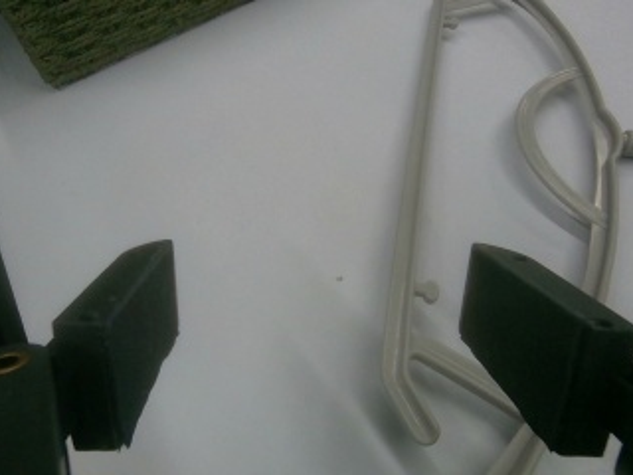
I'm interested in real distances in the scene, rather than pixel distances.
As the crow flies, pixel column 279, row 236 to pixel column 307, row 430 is 95 millimetres.
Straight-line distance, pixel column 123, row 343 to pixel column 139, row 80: 296 millimetres.
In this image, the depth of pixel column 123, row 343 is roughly 70 millimetres.
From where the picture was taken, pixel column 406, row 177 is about 241 millimetres away.
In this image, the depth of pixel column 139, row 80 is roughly 312 millimetres.
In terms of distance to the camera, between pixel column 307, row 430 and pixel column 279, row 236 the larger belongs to pixel column 279, row 236.
